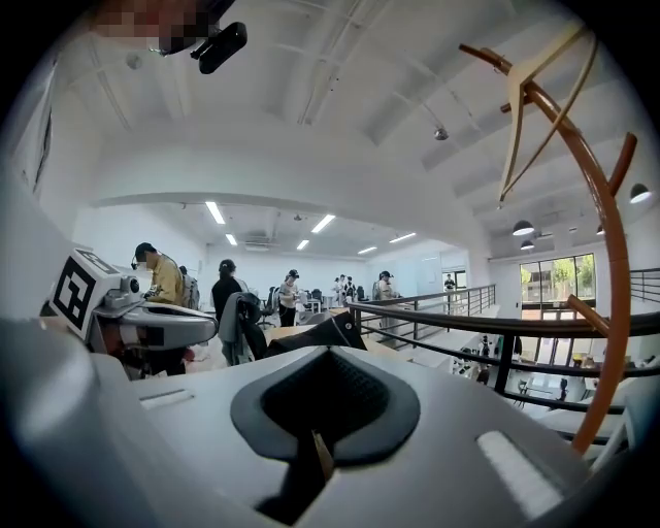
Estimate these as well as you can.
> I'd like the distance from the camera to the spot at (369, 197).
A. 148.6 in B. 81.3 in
B
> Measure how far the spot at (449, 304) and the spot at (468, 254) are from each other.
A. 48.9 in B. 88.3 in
B
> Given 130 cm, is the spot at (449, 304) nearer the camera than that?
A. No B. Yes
A
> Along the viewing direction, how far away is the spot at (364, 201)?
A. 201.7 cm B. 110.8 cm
A
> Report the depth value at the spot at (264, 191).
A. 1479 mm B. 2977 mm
A
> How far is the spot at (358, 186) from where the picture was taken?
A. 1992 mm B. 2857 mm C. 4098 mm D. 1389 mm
A
